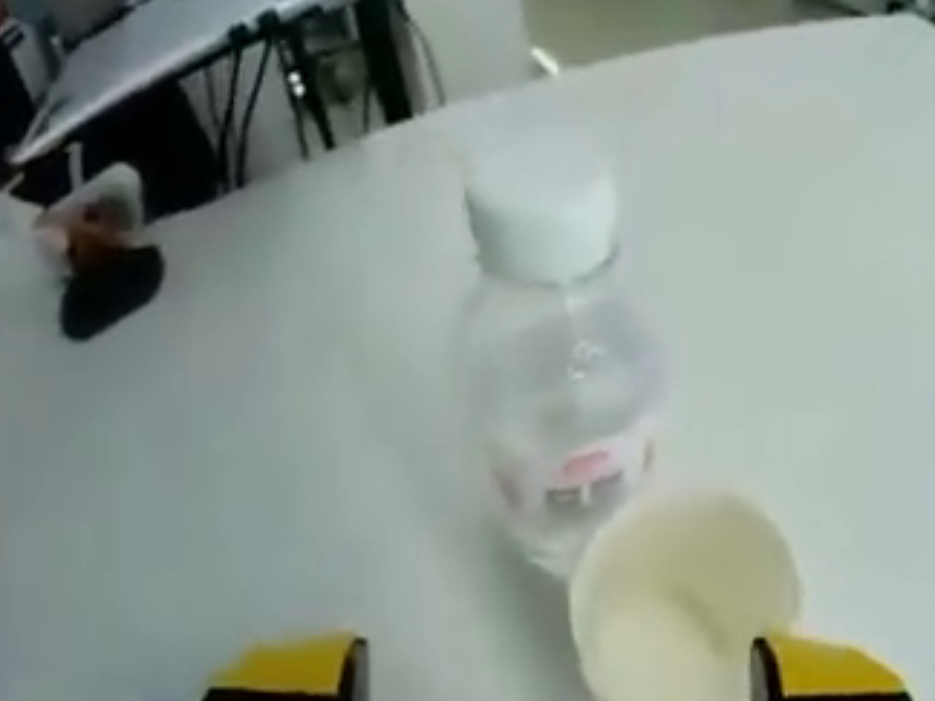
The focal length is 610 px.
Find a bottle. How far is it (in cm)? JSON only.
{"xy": [564, 364], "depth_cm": 14.5}
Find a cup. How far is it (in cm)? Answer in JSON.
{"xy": [656, 624], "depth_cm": 23.0}
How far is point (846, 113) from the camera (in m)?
0.475
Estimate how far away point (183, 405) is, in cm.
32.1
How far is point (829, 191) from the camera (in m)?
0.400
